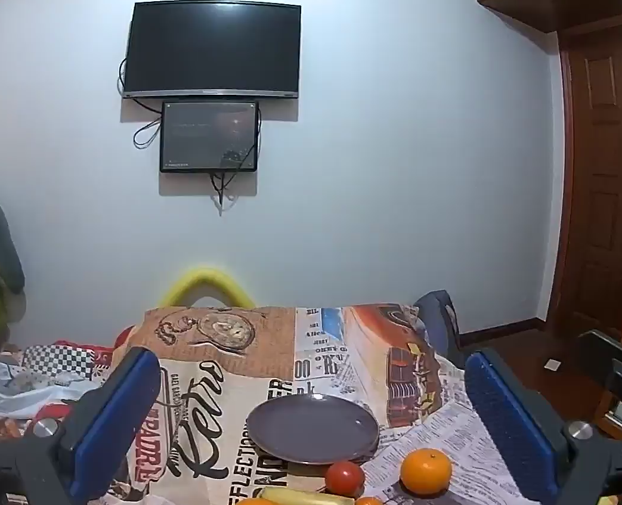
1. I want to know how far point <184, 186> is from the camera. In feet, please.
4.7
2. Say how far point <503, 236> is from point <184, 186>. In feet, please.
5.7
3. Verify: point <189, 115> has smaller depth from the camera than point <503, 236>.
yes
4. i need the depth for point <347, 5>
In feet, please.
4.7
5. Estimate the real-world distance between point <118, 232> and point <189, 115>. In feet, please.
1.9
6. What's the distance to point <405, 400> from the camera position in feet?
1.9
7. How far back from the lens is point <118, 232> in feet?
4.6
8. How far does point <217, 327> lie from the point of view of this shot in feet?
2.6
